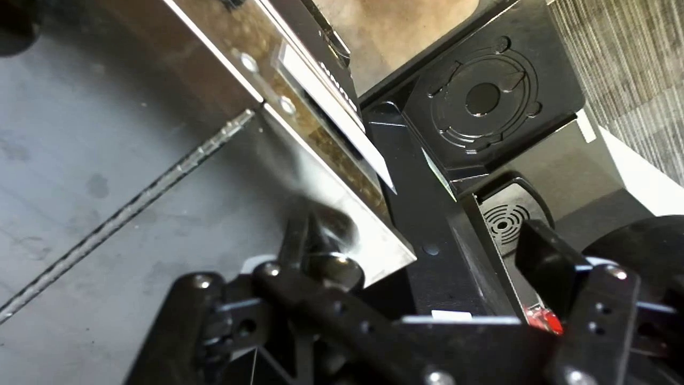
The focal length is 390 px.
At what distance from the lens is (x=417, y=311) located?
272 millimetres

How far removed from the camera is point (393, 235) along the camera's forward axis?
184 millimetres

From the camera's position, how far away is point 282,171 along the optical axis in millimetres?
157

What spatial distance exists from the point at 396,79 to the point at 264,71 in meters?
0.43

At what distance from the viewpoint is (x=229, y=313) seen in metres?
0.11

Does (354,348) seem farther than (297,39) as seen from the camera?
No

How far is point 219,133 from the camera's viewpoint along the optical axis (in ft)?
0.48

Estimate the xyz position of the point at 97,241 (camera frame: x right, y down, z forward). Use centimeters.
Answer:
(-10.8, 2.2, 17.3)

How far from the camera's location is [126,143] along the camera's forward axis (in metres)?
0.15

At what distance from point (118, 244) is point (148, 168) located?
0.149 ft

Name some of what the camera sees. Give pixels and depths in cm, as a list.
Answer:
- lid (214, 214): 16.7 cm

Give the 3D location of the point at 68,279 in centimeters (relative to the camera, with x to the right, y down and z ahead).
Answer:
(-13.0, 4.1, 18.5)

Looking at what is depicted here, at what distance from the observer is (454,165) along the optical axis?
654 mm

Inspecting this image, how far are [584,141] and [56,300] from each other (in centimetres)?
72.6

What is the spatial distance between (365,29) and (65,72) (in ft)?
1.50

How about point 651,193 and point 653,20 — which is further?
point 653,20

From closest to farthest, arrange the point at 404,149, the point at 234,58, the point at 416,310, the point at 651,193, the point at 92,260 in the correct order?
the point at 234,58, the point at 92,260, the point at 416,310, the point at 404,149, the point at 651,193

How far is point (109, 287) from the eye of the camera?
7.39 inches
